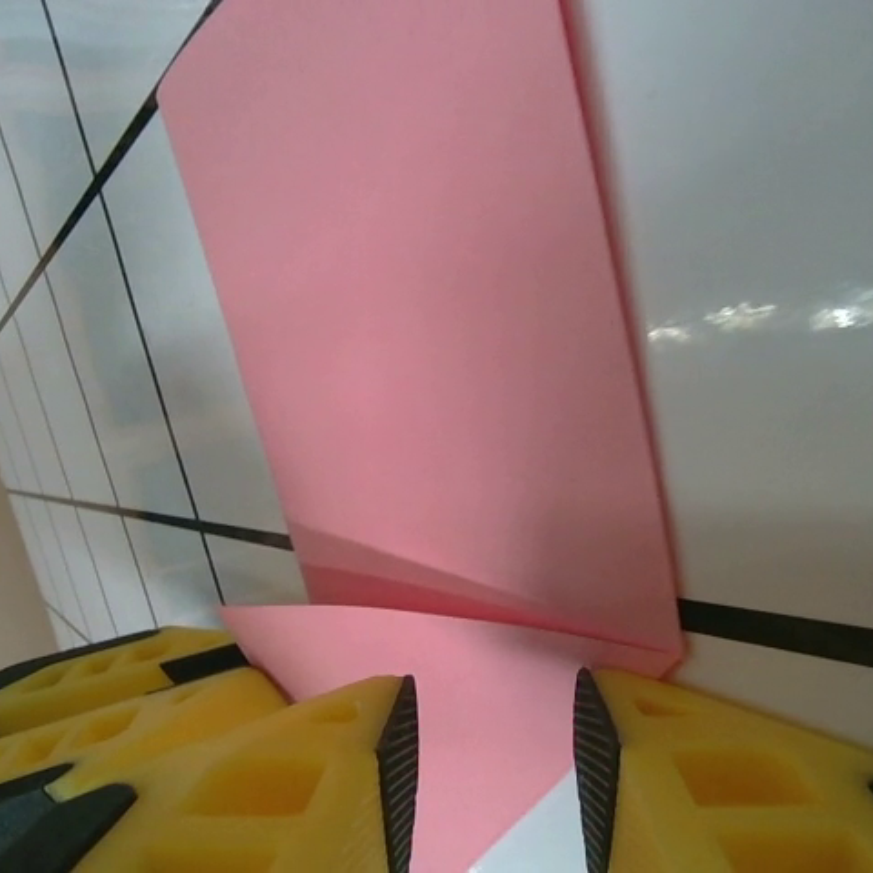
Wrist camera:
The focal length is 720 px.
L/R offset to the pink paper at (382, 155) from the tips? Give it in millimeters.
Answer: Left by 16 millimeters.
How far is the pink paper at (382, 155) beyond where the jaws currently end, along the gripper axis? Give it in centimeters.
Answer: Approximately 3.9 centimeters.
